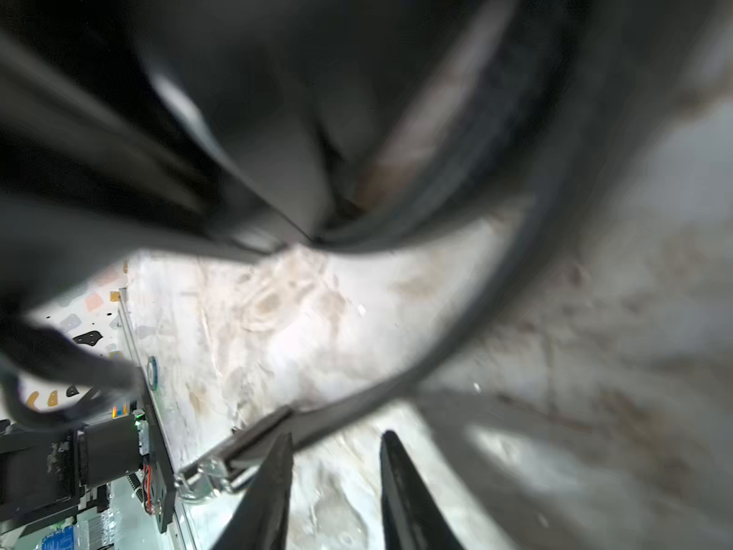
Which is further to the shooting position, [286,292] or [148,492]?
[148,492]

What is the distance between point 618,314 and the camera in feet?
0.237

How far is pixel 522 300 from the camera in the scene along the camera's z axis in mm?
84

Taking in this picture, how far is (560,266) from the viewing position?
0.078m

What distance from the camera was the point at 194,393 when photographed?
263mm

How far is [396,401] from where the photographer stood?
11.2cm

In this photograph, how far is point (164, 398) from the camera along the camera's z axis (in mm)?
330

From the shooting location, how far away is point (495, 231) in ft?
0.289

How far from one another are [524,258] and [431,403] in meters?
0.051

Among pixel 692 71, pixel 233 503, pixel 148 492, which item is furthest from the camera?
pixel 148 492

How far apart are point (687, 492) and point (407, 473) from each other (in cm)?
5.3

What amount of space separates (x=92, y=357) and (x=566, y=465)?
11.2cm

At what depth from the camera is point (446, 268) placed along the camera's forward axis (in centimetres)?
9.8

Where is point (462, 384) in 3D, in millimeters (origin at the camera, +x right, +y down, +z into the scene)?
(28, 31, 96)

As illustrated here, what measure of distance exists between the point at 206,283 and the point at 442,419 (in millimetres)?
210

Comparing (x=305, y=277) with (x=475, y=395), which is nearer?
(x=475, y=395)

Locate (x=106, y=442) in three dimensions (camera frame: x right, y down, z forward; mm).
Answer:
(-295, 177, 319)
